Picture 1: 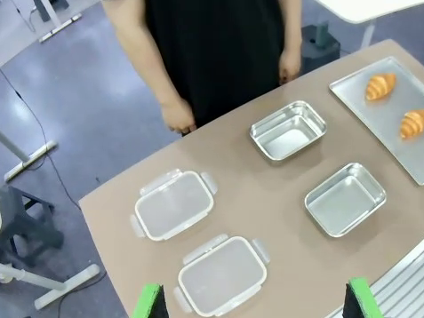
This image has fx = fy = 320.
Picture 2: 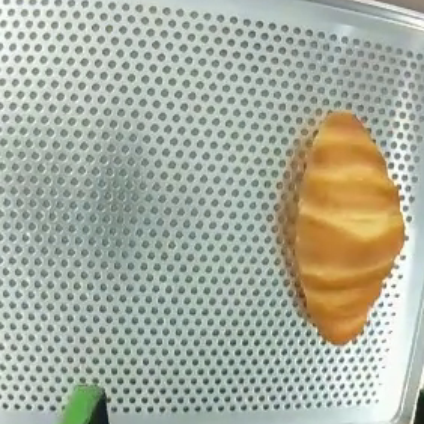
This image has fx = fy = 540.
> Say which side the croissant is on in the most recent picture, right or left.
Right.
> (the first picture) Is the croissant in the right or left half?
Right.
